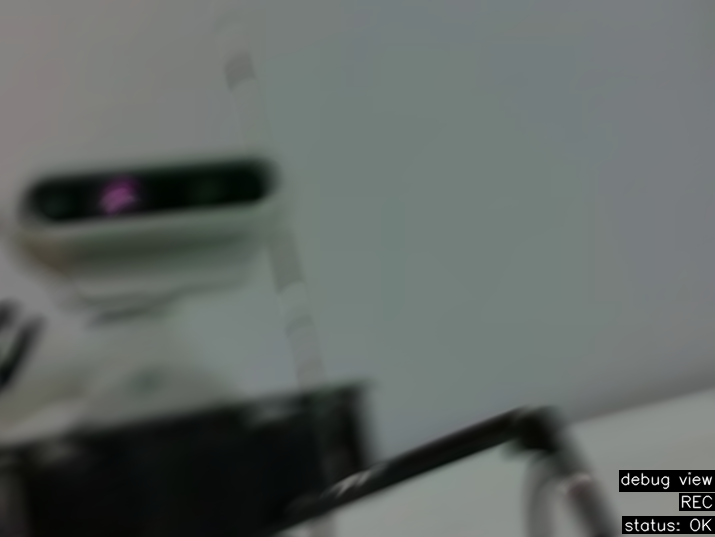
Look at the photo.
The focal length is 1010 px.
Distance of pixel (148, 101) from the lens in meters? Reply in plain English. The range from the camera to pixel (148, 101) is 0.789 m.
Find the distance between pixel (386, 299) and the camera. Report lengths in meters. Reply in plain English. The distance between the camera and pixel (386, 299) comes out to 0.872 m.
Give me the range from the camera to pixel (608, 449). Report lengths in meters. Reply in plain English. Pixel (608, 449) sits 0.810 m from the camera.
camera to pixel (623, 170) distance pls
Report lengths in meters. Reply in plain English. The picture puts pixel (623, 170) at a depth of 0.895 m.
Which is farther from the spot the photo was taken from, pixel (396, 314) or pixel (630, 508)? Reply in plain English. Between pixel (396, 314) and pixel (630, 508), the greater distance from the camera belongs to pixel (396, 314).
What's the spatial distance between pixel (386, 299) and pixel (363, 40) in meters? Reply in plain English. Between pixel (386, 299) and pixel (363, 40), the distance is 0.217 m.
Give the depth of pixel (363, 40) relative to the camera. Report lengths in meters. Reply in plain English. From the viewpoint of this photo, pixel (363, 40) is 0.820 m away.
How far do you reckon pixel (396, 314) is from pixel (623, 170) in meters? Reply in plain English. The distance separating pixel (396, 314) and pixel (623, 170) is roughly 0.239 m.
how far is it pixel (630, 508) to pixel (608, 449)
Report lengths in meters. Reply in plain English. The segment joining pixel (630, 508) and pixel (608, 449) has a length of 0.105 m.
